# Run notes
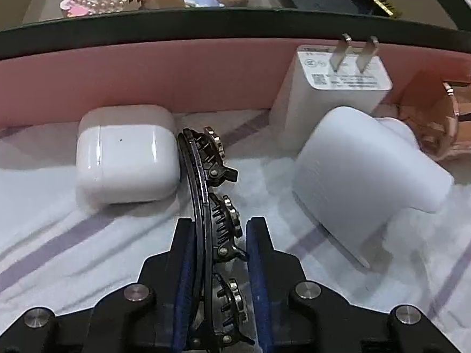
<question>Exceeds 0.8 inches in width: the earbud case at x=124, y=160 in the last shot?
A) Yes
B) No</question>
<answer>A)</answer>
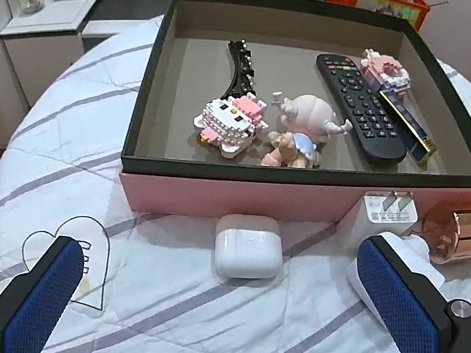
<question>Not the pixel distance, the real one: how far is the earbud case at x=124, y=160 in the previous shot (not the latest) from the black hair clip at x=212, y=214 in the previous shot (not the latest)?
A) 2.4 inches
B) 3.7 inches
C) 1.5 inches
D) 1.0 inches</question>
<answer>C)</answer>
